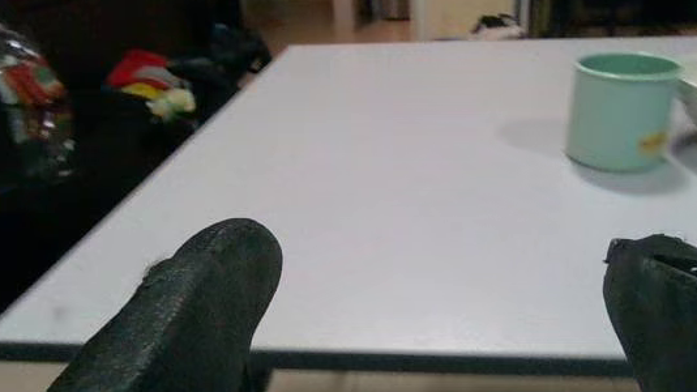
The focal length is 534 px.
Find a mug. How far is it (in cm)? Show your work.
Position in the image: (621, 112)
Endpoints: (570, 105), (670, 119)
Size in the image = √((670 - 570)² + (119 - 105)²) = 101 px
Actual size ≈ 7.5 cm
Distance = focal length × actual size / size in the image = 534 × 7.5 / 101 = 39.7 cm
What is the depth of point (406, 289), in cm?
30.4
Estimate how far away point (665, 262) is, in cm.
8.5
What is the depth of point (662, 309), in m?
0.081
